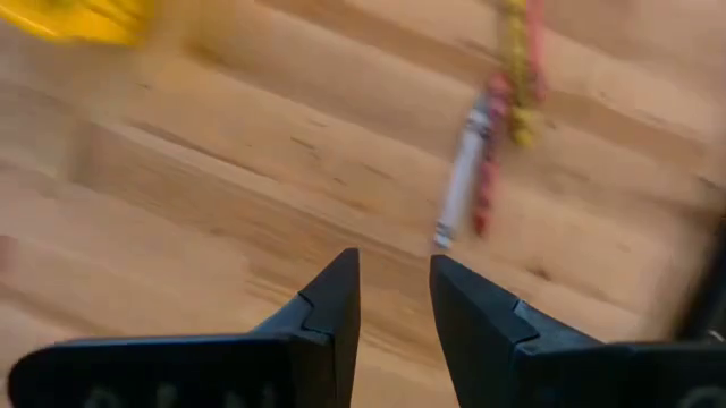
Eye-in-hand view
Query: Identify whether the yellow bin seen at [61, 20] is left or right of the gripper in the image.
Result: left
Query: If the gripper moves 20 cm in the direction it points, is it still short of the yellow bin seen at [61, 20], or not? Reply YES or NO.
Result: NO
